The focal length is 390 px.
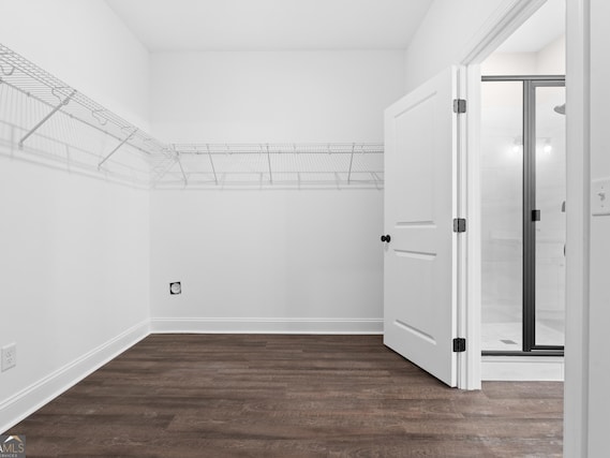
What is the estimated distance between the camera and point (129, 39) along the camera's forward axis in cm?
328

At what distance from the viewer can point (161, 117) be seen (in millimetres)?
3715

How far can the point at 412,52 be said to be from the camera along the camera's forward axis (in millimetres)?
3487

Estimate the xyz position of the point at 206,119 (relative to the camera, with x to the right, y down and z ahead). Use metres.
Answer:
(-0.95, -1.05, 3.71)

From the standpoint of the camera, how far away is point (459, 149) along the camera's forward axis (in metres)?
2.46

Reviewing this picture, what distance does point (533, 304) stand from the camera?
10.1 feet

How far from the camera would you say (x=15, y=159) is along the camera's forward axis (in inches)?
77.2

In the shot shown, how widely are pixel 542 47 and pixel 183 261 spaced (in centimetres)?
386

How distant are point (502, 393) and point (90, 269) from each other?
278 centimetres

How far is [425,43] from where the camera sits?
315 centimetres

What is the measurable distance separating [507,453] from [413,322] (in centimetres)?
117

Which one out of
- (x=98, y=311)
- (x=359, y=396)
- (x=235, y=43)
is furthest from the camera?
(x=235, y=43)

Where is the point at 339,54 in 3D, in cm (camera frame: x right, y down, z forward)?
(33, -167, 370)

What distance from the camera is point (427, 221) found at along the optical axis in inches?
107

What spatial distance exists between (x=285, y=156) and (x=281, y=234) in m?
0.75

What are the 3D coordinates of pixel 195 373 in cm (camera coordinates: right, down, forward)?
(-75, 99, 264)

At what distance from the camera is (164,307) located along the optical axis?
3.70 m

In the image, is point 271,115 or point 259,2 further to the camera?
point 271,115

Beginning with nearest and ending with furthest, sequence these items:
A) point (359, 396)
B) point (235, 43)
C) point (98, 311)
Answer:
point (359, 396), point (98, 311), point (235, 43)

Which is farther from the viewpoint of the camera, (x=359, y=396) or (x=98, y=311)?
(x=98, y=311)

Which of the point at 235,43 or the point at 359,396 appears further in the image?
the point at 235,43

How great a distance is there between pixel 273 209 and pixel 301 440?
226 cm

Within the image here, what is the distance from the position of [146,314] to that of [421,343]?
2.48 m
